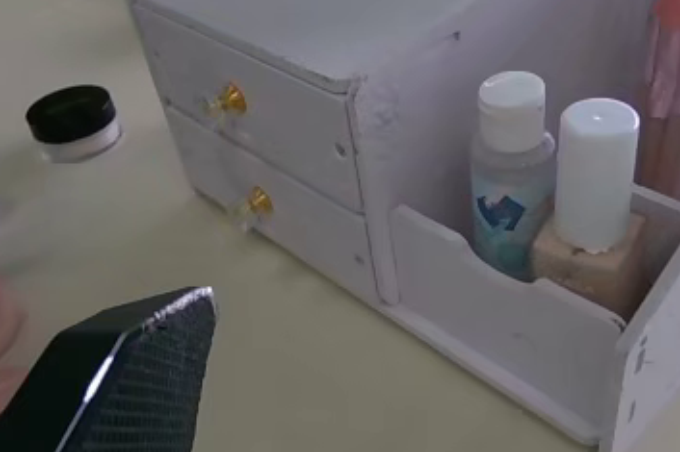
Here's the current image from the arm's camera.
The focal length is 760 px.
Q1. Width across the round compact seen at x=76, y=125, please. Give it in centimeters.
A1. ~5.1 cm

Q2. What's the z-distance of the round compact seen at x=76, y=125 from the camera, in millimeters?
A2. ~464 mm

